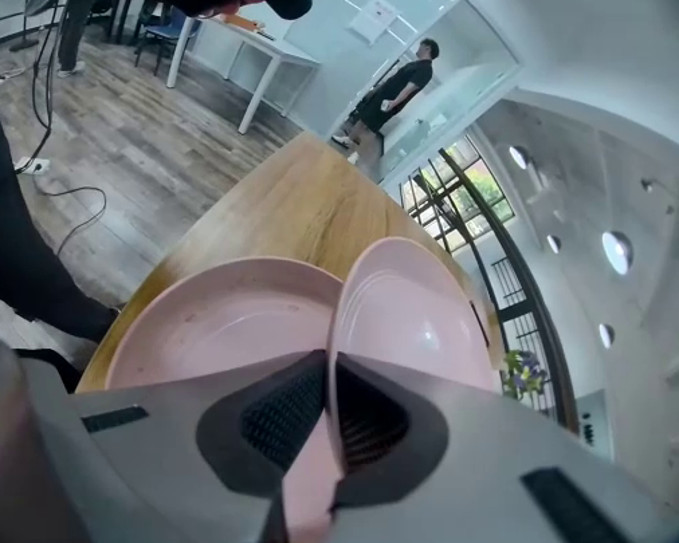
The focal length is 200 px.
Q1. Roughly how far is the spot at <173, 149> from the spot at <183, 195> in the actual scene? Tell me briefly.
A1. Best guess: 416 mm.

Q2. Roughly how far is the spot at <356, 313> from the spot at <212, 146> in the actual scene? Tell me briefly.
A2. Best guess: 1643 mm.

Q3. Roughly how far is the spot at <185, 105> from the spot at <510, 181> in the actual scene? Tell me briefly.
A3. Best guess: 6466 mm.

